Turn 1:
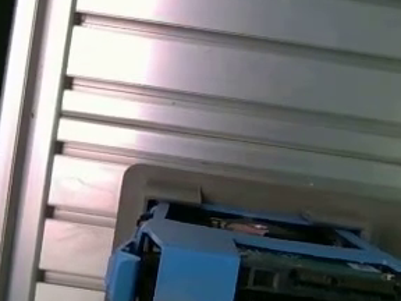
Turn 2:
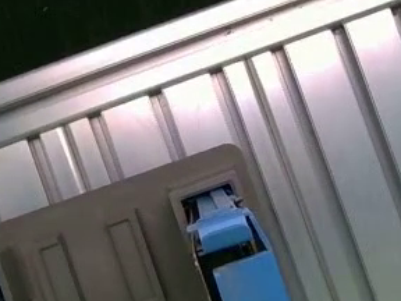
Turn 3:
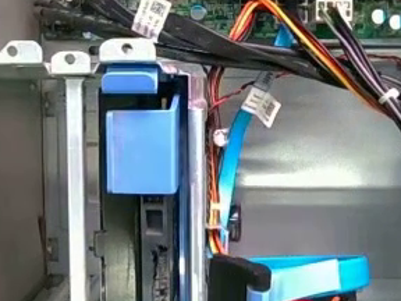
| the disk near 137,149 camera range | 0.17 meters |
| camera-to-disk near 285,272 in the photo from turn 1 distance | 0.19 meters |
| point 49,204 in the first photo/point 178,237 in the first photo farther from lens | point 49,204 in the first photo |
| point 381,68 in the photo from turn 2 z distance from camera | 0.34 meters |
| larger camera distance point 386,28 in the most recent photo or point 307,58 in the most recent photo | point 386,28 in the most recent photo |
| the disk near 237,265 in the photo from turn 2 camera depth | 0.18 meters |
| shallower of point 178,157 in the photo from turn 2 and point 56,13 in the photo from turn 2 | point 178,157 in the photo from turn 2 |
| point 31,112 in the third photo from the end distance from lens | 0.34 meters |
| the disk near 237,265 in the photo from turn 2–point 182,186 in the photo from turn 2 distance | 0.14 meters |
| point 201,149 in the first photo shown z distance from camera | 0.34 meters |
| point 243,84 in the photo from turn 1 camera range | 0.34 meters |
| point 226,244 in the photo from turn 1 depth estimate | 0.20 meters |
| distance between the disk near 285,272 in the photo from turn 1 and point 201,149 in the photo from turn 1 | 0.16 meters |
